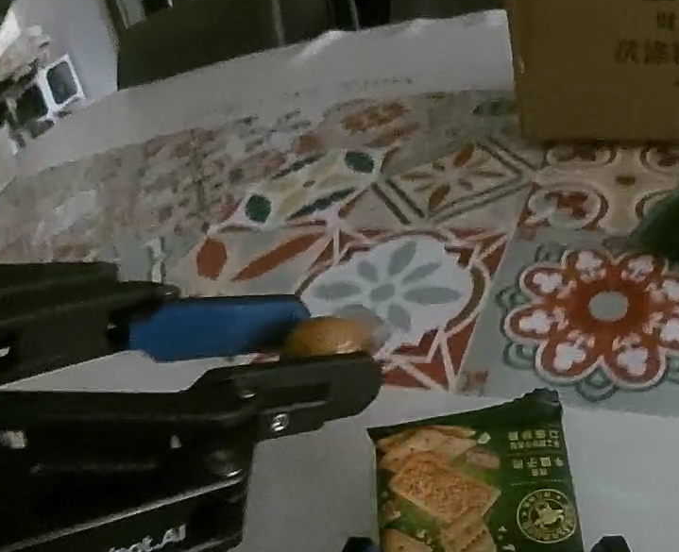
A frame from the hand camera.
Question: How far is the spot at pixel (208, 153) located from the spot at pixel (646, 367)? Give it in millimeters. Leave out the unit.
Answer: 396

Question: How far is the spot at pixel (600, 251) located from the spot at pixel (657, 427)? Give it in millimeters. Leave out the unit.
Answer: 93

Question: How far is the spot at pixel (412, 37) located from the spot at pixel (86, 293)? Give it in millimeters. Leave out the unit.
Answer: 561

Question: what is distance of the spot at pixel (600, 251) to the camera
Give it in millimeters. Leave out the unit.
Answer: 221

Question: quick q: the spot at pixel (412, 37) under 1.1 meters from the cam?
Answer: yes

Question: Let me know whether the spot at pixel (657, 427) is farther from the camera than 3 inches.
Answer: yes

